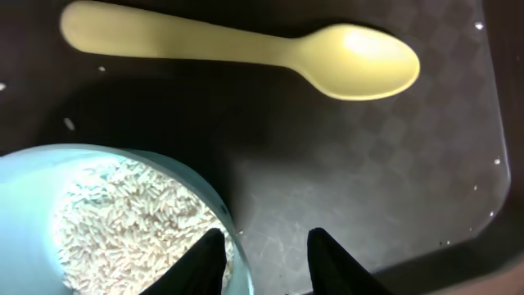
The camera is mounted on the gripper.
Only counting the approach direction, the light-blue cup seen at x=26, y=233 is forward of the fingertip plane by 16 millimetres.
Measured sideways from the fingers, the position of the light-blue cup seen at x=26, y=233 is 102 millimetres to the left.
